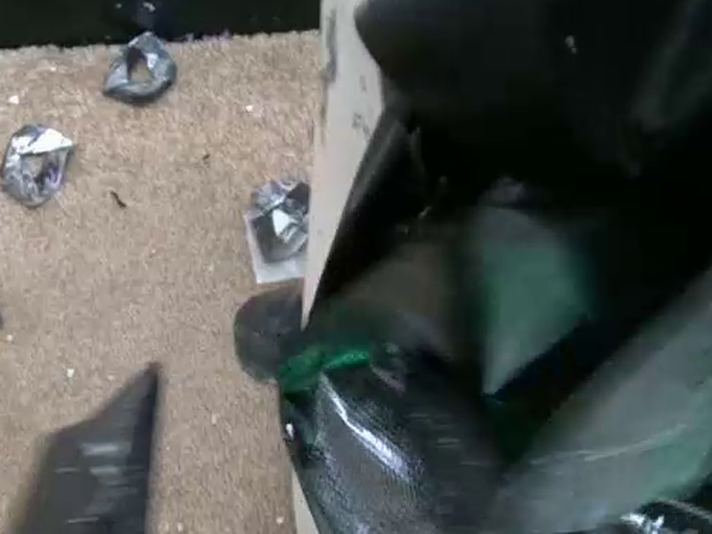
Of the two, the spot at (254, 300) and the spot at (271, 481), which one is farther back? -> the spot at (254, 300)
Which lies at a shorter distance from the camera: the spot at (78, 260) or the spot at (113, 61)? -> the spot at (78, 260)
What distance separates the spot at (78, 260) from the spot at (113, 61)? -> 6.3 inches
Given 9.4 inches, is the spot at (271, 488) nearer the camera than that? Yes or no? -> no
